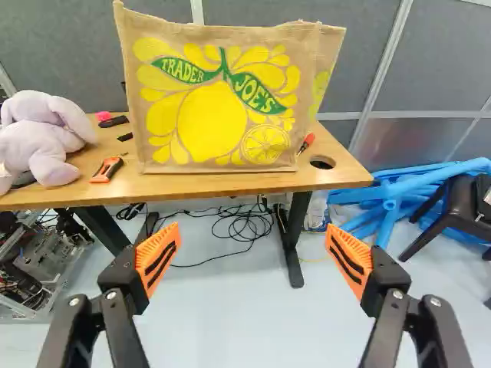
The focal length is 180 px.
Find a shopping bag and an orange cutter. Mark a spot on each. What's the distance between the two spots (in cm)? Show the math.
Shopping bag: pixel (211, 115), depth ~ 44.8 cm
Orange cutter: pixel (107, 169), depth ~ 48.2 cm
Difference across the image ~ 31.2 cm
Depth difference = 48.2 - 44.8 = 3.4 cm
Straight-line distance = sqrt(difference across the image**2 + depth difference**2) = sqrt(31.2**2 + 3.4**2) = 31.4 cm
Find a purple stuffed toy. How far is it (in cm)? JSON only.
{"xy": [46, 139], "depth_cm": 43.9}
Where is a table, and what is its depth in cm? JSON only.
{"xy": [230, 185], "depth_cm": 46.5}
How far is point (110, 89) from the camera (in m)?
0.859
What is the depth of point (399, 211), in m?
1.217
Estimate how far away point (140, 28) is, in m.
0.348
